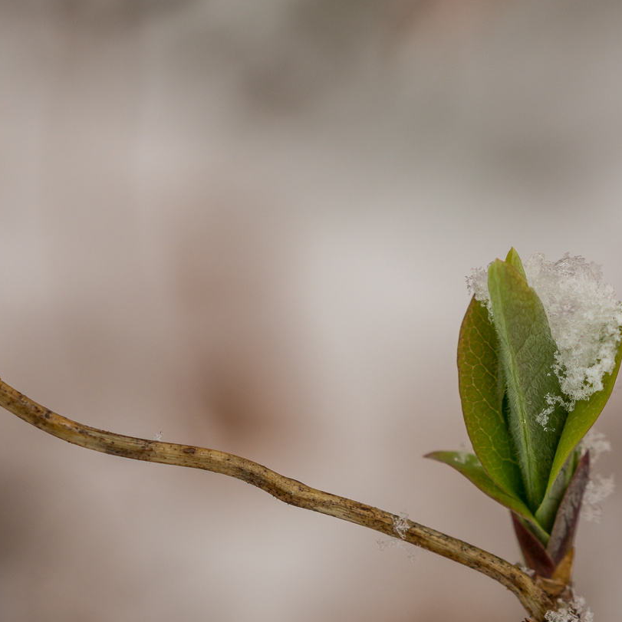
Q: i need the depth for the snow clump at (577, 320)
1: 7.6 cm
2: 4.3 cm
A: 2
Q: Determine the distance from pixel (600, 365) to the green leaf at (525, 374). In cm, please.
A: 0.4 cm
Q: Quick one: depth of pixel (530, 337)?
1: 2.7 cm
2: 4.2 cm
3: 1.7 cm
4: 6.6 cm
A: 2
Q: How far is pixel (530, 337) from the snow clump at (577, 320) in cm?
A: 0.3 cm
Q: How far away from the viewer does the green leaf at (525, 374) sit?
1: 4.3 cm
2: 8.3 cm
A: 1
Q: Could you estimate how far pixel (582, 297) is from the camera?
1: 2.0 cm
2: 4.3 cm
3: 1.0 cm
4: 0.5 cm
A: 2
